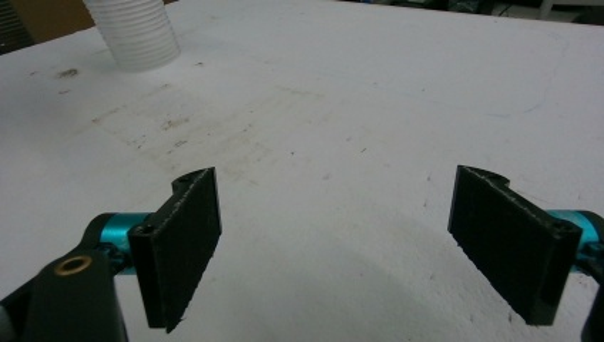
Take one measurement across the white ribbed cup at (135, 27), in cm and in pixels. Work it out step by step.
Actual size: about 6.6 cm
Opposite edges: (104, 40), (167, 16)
Apparent size = sqrt((167 - 104)^2 + (40 - 16)^2) = 67 px
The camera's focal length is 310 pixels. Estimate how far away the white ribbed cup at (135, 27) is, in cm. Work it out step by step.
Distance from the camera = focal length * actual size / apparent size = 310 * 6.6 / 67 = 30.5 cm
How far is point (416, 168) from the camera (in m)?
0.176
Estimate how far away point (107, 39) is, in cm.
31.1
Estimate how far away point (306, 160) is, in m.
0.191
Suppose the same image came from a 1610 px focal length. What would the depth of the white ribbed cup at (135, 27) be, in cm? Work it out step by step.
Distance from the camera = focal length * actual size / apparent size = 1610 * 6.6 / 67 = 158.6 cm
